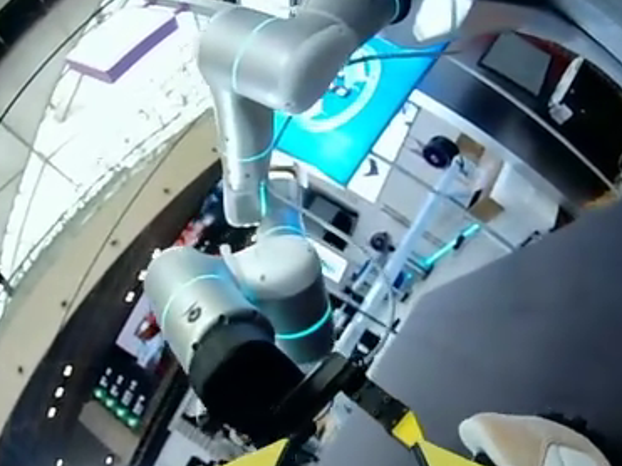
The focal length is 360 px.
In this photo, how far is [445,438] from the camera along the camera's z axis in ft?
1.18

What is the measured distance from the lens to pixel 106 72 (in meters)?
1.78

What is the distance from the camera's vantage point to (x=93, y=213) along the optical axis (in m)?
5.17

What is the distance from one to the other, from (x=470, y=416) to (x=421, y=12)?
0.61 meters

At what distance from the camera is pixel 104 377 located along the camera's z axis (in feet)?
18.36

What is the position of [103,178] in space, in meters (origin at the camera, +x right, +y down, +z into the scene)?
(-3.456, -1.073, 5.172)

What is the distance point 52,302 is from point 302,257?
242.44 inches

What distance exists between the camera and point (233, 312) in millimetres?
306

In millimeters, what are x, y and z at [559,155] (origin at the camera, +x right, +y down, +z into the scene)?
(1359, -522, 1625)

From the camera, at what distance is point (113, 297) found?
5781mm

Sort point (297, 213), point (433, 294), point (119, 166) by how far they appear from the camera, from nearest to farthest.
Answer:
point (297, 213), point (433, 294), point (119, 166)

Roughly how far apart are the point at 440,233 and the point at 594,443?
4.53 m

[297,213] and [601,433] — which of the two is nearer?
[601,433]

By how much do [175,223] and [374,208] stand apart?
3.66 meters

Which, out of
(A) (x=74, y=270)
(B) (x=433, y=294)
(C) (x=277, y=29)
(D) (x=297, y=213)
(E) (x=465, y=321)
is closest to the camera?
(C) (x=277, y=29)

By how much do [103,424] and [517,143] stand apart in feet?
24.41

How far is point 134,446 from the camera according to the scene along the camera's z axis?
17.140 ft

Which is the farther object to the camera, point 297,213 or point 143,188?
point 143,188

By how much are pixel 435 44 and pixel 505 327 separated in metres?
0.49

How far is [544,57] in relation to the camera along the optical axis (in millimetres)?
1589

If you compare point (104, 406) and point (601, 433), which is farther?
point (104, 406)

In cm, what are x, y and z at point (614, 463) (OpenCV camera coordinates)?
(18.8, 13.2, 12.2)

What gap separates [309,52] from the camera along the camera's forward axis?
0.39 meters
